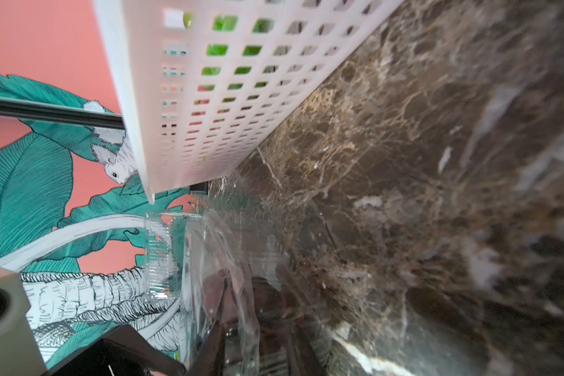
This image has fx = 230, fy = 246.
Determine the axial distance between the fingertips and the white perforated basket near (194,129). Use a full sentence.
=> Looking down the gripper's axis, the fingertips are behind the white perforated basket near (194,129) by 3 inches.
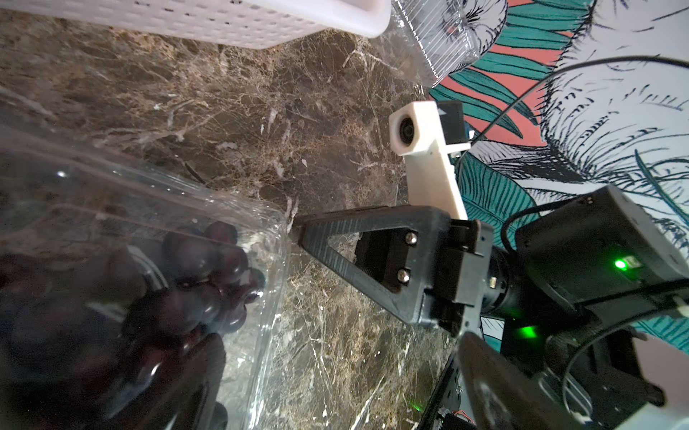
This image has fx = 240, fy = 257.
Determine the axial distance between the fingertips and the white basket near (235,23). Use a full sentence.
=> Looking down the gripper's axis, the fingertips are behind the white basket near (235,23) by 4 inches.
